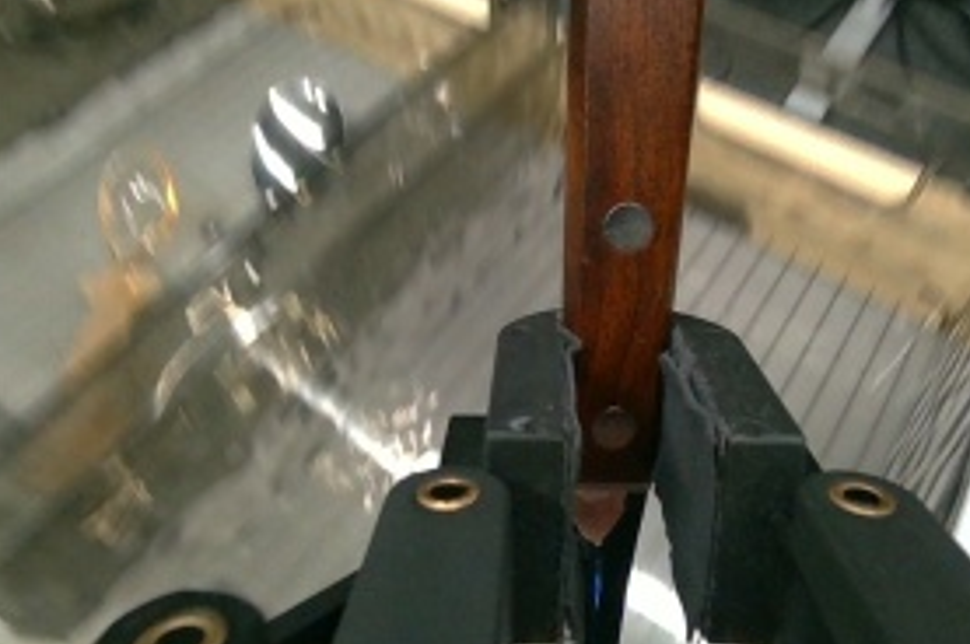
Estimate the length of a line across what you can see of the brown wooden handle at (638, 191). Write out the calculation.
True size ~ 1.2 cm
Edges: (568, 190), (680, 193)
Apparent size = sqrt((680 - 568)**2 + (193 - 190)**2) = 112 px
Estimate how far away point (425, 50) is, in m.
0.34
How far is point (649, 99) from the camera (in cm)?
7.8
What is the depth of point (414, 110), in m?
0.23
